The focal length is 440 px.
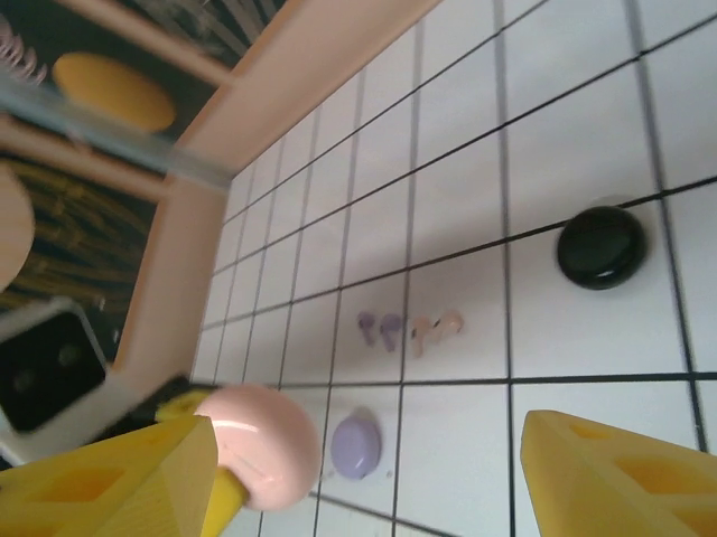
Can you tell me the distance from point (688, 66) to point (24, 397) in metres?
0.374

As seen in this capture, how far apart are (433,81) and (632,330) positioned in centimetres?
31.2

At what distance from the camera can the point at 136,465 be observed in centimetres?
6.9

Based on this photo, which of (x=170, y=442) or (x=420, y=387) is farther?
(x=420, y=387)

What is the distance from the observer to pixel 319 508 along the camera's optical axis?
397mm

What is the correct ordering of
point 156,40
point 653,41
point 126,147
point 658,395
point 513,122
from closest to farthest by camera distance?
point 658,395
point 653,41
point 513,122
point 156,40
point 126,147

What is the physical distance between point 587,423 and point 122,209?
867 mm

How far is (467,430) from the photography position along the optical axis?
0.302 metres

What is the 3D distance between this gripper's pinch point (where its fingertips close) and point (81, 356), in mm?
158

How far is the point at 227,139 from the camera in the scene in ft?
2.666

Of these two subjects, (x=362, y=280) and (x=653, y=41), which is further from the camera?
(x=362, y=280)

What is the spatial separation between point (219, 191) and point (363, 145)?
0.502m

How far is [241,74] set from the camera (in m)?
0.652

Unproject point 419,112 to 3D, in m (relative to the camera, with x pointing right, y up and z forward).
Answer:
(0.062, 0.163, 0.446)

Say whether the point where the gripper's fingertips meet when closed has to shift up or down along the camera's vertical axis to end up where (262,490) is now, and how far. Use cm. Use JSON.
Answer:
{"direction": "down", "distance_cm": 3.9}

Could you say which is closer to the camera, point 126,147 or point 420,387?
point 420,387

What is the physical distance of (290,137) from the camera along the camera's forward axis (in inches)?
27.40

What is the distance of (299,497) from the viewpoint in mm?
148

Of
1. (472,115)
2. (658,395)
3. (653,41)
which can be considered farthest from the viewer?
(472,115)

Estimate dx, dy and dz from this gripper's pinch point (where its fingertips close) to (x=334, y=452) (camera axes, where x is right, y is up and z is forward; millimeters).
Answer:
(-22, -118, 282)

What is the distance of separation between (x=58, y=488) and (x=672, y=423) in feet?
0.822

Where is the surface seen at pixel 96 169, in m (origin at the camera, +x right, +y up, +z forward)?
(-0.466, 0.185, 0.783)

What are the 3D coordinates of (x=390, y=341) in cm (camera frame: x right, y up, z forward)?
(2.8, -5.9, 38.1)

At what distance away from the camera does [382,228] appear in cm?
44.2

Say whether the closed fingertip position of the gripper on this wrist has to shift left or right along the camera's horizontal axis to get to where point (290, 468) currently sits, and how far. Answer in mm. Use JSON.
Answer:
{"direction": "left", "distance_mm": 24}

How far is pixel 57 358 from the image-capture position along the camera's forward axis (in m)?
0.184

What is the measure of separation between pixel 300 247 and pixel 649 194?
0.396 metres
